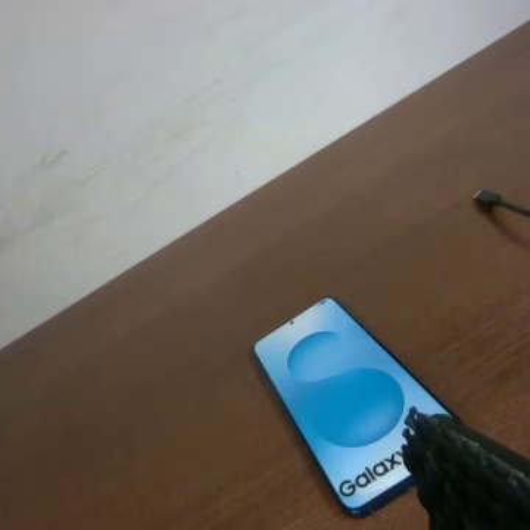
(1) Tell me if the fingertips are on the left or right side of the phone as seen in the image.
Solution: left
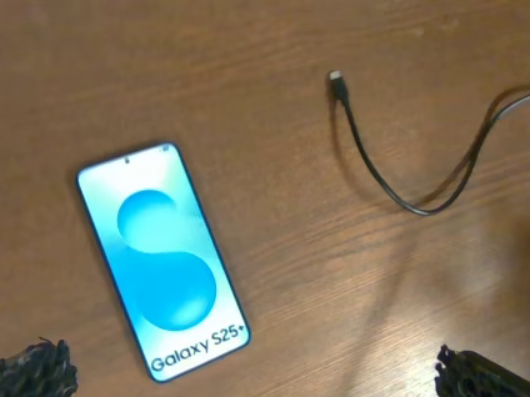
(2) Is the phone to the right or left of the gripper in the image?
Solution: left
